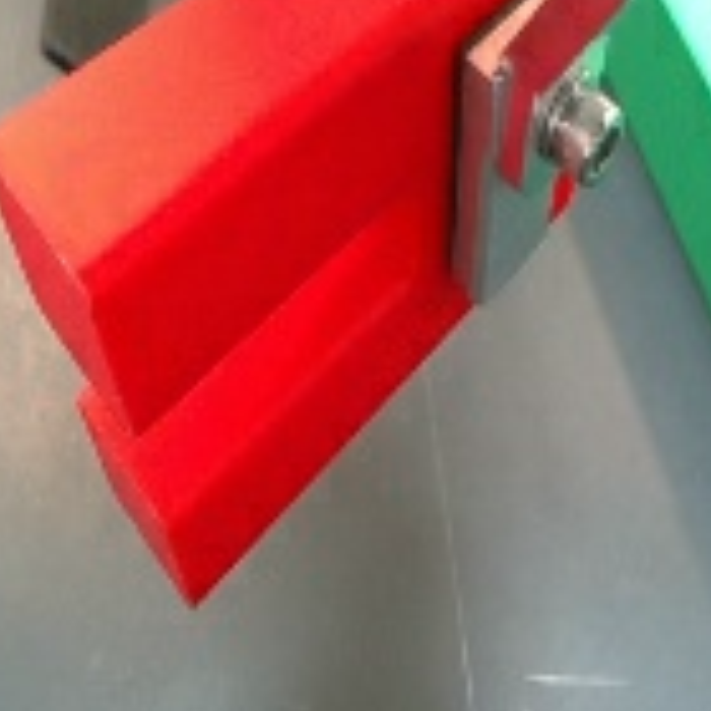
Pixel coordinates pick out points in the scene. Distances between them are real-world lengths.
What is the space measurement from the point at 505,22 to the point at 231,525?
0.248ft

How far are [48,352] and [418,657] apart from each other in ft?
0.490

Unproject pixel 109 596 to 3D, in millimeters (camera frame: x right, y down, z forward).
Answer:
(-73, 54, 240)

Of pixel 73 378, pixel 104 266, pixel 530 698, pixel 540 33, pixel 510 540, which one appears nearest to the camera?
pixel 104 266

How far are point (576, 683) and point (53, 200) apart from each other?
182mm

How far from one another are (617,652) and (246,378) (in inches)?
5.84

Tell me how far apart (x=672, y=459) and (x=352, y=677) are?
115 millimetres

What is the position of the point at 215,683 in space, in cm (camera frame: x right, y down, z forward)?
(-3.9, 7.0, 22.7)

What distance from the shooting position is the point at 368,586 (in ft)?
0.779

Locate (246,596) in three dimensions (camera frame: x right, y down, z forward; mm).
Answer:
(-32, 54, 238)

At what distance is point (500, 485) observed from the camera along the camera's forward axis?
0.250 meters

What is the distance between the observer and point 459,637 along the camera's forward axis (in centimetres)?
23.0

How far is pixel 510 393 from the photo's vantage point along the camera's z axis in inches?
10.41

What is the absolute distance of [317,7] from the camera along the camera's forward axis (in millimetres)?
109

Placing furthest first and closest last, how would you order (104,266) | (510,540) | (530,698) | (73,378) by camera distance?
1. (73,378)
2. (510,540)
3. (530,698)
4. (104,266)

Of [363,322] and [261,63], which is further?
[363,322]

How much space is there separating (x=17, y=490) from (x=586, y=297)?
0.197 meters

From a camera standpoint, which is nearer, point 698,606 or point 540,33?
point 540,33

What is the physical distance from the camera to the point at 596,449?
25.4 cm

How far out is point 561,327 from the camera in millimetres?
275

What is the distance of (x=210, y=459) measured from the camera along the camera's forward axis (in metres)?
0.125

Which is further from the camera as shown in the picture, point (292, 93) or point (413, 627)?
point (413, 627)

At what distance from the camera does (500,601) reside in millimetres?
234
